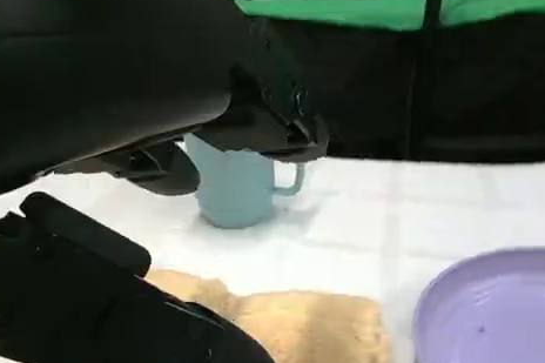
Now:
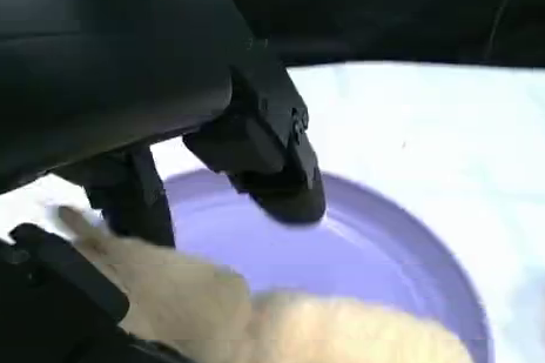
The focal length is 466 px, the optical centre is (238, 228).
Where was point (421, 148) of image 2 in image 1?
out of view
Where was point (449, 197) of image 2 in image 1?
out of view
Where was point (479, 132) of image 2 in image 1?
out of view
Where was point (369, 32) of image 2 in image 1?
out of view
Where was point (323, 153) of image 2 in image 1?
out of view
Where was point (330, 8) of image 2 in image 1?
[533, 105]
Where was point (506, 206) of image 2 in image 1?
out of view
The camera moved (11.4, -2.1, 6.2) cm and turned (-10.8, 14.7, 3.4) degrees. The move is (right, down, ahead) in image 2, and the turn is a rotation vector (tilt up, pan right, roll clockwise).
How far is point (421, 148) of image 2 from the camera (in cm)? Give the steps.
Same point in image 1: out of view, so can't triangulate
Depth ≈ 34.2 cm
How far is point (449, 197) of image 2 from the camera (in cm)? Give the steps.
Same point in image 1: out of view, so can't triangulate
Depth ≈ 30.0 cm
